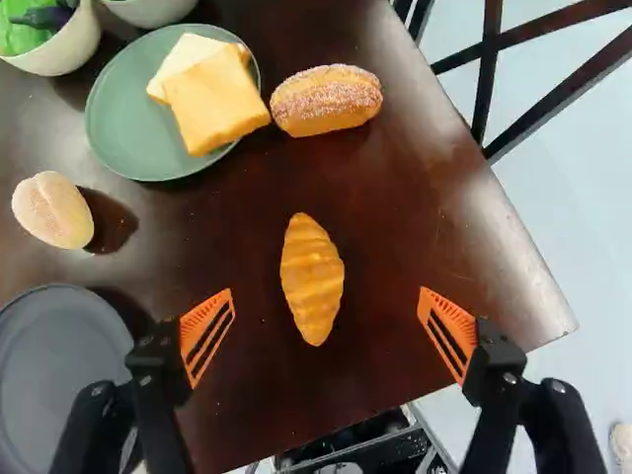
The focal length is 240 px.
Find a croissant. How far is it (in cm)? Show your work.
Position in the image: (312, 278)
Opposite edges: (312, 218), (312, 345)
Apparent span = 345 - 218 = 127 px
Physical span ≈ 13.3 cm
Distance from the camera = focal length · physical span / apparent span = 240 · 13.3 / 127 = 25.1 cm
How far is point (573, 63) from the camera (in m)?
1.065
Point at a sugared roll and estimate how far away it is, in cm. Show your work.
Position in the image: (327, 99)
Opposite edges: (271, 110), (380, 87)
Apparent span = √((380 - 271)² + (110 - 87)²) = 111 px
Physical span ≈ 13.3 cm
Distance from the camera = focal length · physical span / apparent span = 240 · 13.3 / 111 = 28.8 cm
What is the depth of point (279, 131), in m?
0.319
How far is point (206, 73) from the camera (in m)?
0.292
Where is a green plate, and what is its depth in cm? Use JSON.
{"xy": [128, 118], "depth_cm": 32.4}
